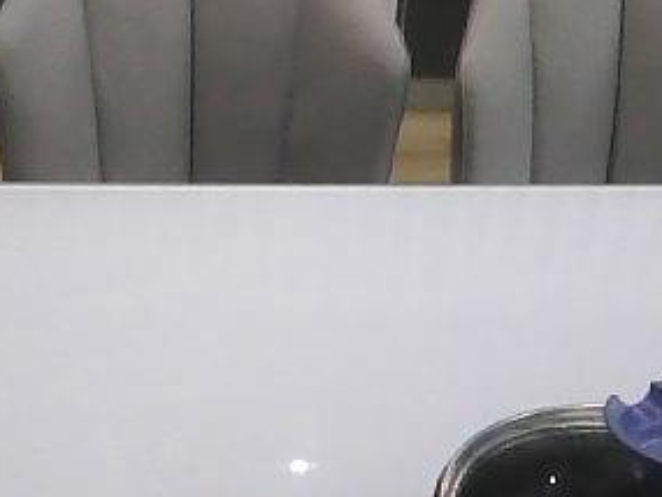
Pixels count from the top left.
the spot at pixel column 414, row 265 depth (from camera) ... 83.0 centimeters
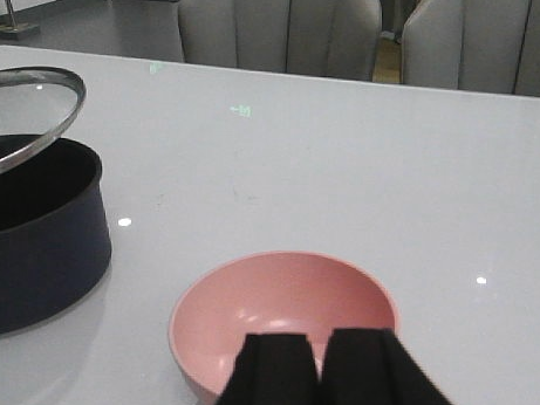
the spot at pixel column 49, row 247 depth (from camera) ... 41.2 centimeters
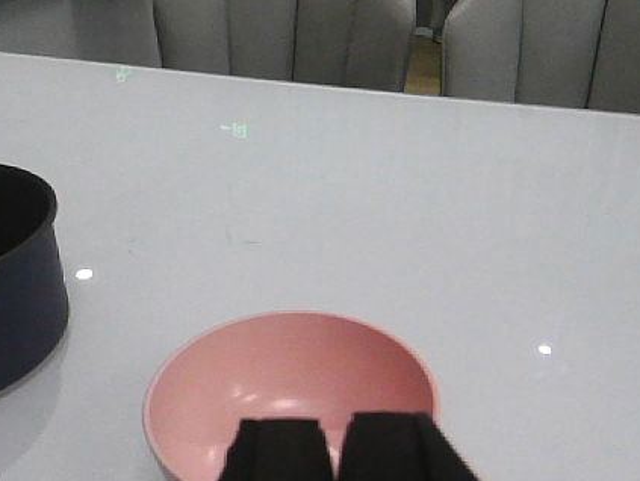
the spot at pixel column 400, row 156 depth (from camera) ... 73.4 centimeters
